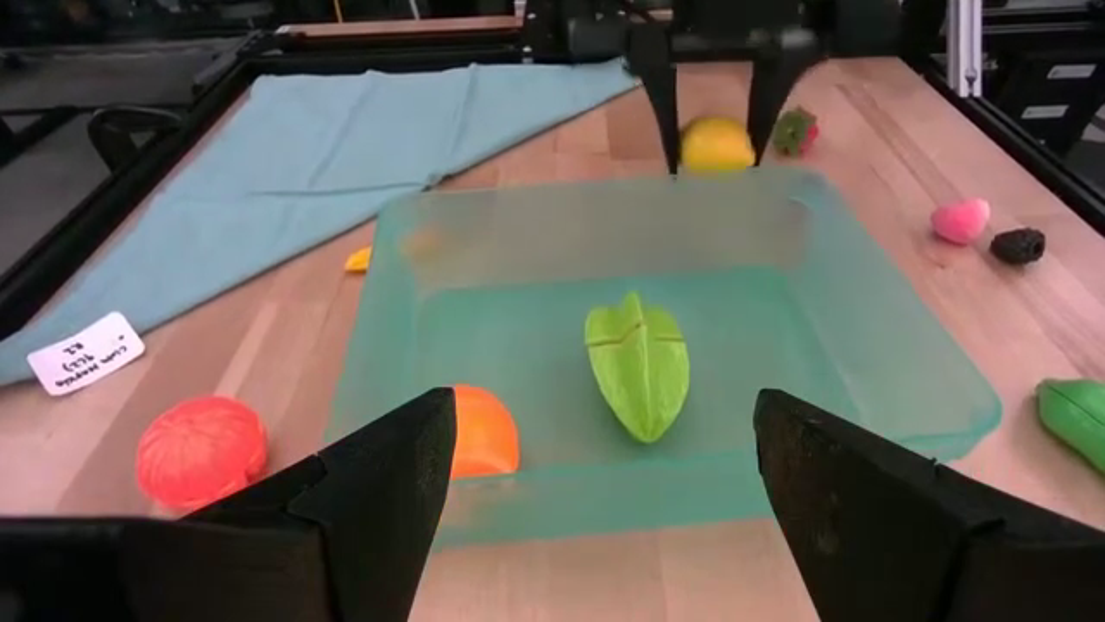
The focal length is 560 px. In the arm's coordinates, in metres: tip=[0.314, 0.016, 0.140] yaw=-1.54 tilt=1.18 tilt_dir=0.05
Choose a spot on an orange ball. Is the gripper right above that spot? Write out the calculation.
Orange ball: pixel (201, 446)
Spot straight below the gripper: below the picture
Offset right in the picture ≈ -0.171 m
Offset up in the picture ≈ 0.072 m
Picture right, in the arm's axes = (cos(yaw), sin(yaw)) = (cos(-1.54), sin(-1.54)) = (0.031, -1.000)
Picture up, in the arm's axes = (-sin(yaw), cos(yaw)) = (1.000, 0.031)
Move = offset right · picture right + offset up · picture up = -0.171 · (0.031, -1.000) + 0.072 · (1.000, 0.031) = (0.067, 0.173) m
Target = tip + move = (0.314, 0.016) + (0.067, 0.173) = (0.381, 0.189) m
Length of the move = √(0.067² + 0.173²) = 0.186 m
Lined up (within 0.02 m)? 0.186 ≥ 0.02, so no
